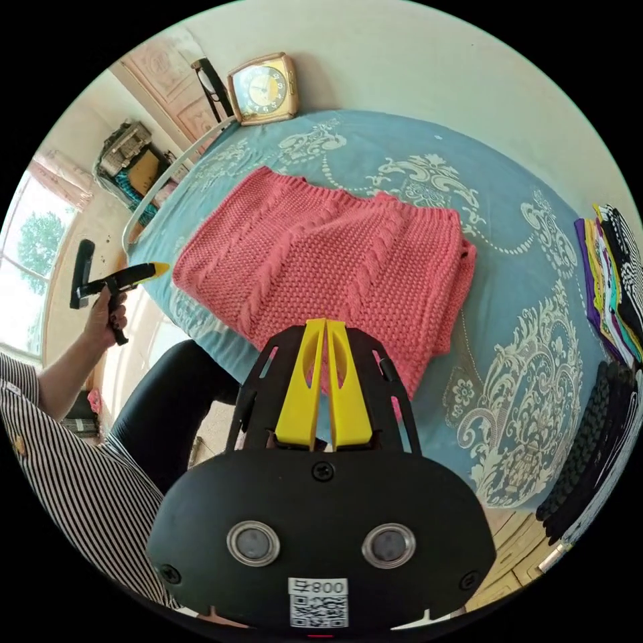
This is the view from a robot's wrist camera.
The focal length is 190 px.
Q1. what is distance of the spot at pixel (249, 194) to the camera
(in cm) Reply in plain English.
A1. The distance from the camera to the spot at pixel (249, 194) is 35 centimeters.

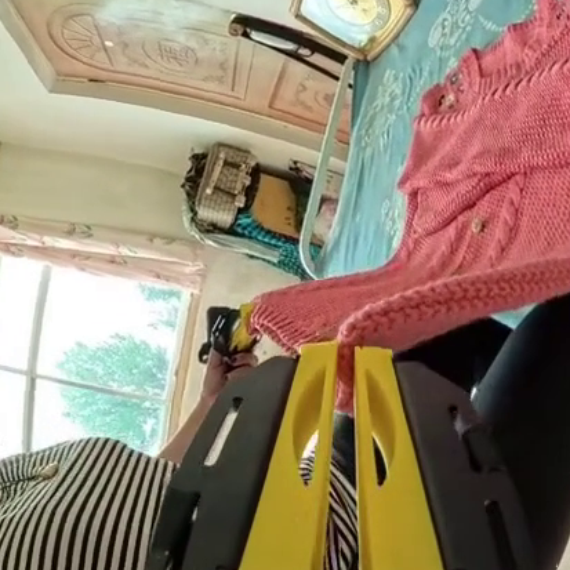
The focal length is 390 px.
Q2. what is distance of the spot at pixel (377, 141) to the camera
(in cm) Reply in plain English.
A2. The distance from the camera to the spot at pixel (377, 141) is 109 centimeters.

